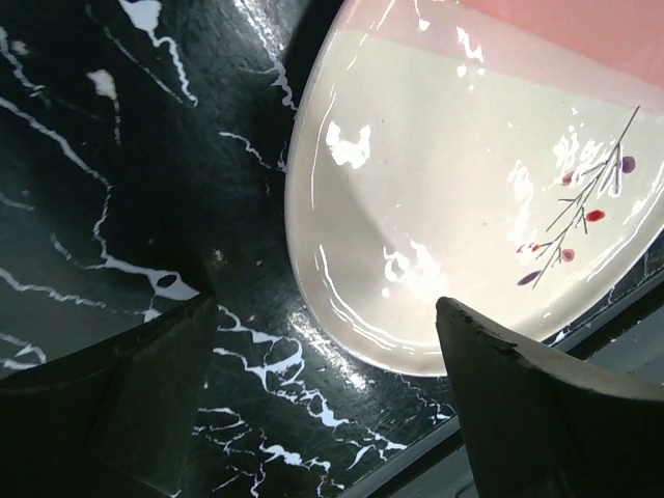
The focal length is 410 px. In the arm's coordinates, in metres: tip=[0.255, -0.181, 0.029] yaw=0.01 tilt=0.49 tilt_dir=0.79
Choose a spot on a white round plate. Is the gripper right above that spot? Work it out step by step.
White round plate: pixel (462, 166)
Where the gripper would land: (319, 289)
Offset right in the picture ≈ 0.056 m
Offset up in the picture ≈ 0.044 m
Picture right, in the arm's axes = (cos(yaw), sin(yaw)) = (cos(0.01), sin(0.01)) = (1.000, 0.010)
Picture up, in the arm's axes = (-sin(yaw), cos(yaw)) = (-0.010, 1.000)
Move = offset right × picture right + offset up × picture up = 0.056 × (1.000, 0.010) + 0.044 × (-0.010, 1.000) = (0.056, 0.045) m
Target = tip + move = (0.255, -0.181) + (0.056, 0.045) = (0.311, -0.136) m
Length of the move = √(0.056² + 0.045²) = 0.072 m
Lined up (within 0.02 m)? 0.072 ≥ 0.02, so no
